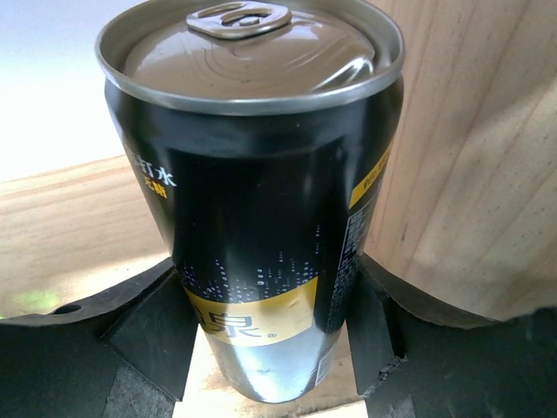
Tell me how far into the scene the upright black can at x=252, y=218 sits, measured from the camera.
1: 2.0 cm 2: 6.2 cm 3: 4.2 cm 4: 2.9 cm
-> 2: 6.2 cm
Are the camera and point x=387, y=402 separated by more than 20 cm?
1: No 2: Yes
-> 1: No
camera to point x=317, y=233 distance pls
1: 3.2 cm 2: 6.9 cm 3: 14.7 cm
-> 2: 6.9 cm
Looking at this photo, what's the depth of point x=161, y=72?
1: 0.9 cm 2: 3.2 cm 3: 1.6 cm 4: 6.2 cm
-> 4: 6.2 cm
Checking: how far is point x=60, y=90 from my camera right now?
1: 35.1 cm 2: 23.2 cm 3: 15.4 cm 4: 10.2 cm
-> 2: 23.2 cm
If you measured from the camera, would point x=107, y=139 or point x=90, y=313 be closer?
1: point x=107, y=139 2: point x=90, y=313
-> 2: point x=90, y=313
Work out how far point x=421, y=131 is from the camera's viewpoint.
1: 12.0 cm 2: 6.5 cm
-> 1: 12.0 cm
